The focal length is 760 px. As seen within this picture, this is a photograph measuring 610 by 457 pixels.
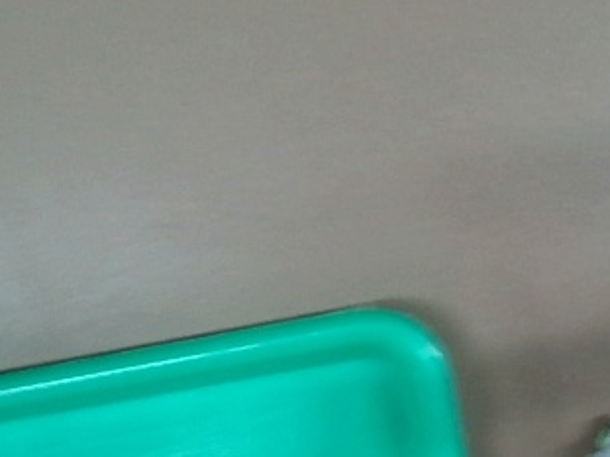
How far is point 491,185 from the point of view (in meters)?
0.286

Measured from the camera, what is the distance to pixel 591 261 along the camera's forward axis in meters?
0.282

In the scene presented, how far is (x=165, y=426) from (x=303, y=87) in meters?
0.141

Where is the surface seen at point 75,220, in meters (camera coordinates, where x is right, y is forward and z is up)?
(-0.086, 0.306, 0.002)

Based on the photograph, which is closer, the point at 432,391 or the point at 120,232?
the point at 432,391

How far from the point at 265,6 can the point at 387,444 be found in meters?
0.171

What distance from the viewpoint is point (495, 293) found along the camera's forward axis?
0.287 meters

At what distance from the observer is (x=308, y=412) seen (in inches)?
11.60

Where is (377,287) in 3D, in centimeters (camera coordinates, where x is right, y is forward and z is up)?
(2.8, 29.2, -2.3)

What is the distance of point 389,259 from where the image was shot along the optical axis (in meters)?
0.292

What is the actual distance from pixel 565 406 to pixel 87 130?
0.694ft

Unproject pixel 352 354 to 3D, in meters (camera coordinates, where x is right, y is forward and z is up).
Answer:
(0.018, 0.285, -0.047)

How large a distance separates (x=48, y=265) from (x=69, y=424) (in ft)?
0.205

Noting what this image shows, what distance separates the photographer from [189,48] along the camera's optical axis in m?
0.300

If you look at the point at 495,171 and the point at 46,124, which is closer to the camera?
the point at 495,171

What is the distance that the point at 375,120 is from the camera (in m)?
0.291

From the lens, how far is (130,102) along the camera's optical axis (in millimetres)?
303

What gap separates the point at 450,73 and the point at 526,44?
3.0 centimetres

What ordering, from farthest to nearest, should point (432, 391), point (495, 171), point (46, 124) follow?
point (46, 124), point (495, 171), point (432, 391)

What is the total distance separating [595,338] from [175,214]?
0.553ft

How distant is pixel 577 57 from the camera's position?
11.10 inches

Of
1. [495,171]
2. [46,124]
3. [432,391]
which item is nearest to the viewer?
[432,391]

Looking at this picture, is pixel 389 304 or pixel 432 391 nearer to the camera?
pixel 432 391
